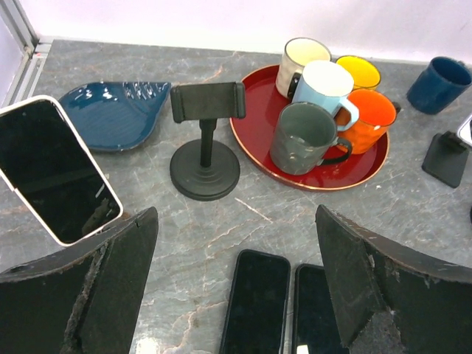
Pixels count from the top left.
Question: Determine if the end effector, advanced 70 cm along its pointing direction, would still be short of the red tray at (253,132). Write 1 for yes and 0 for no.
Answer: 0

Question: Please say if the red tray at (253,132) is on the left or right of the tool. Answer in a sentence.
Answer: The lateral correction needed for the red tray at (253,132) is to the right.

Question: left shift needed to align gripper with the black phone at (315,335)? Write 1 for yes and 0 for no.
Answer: 0

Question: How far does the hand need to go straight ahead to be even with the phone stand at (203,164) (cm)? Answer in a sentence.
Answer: The forward distance from the fingertips along the gripper's pointing direction to the phone stand at (203,164) is 21.9 cm.

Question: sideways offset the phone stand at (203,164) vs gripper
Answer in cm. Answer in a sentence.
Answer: The left/right gap between the gripper fingers and the phone stand at (203,164) measures 5.3 cm to the left.

